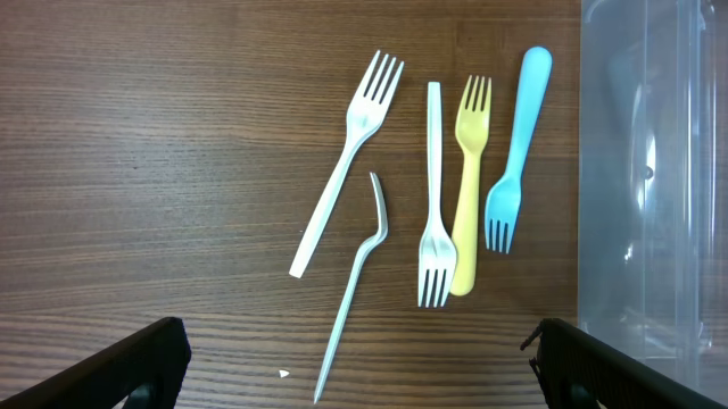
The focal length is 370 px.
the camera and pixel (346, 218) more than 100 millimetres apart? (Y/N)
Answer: Y
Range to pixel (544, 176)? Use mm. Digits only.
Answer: 283
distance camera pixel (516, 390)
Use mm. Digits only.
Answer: 277
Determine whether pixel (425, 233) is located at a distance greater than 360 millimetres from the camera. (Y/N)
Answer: N
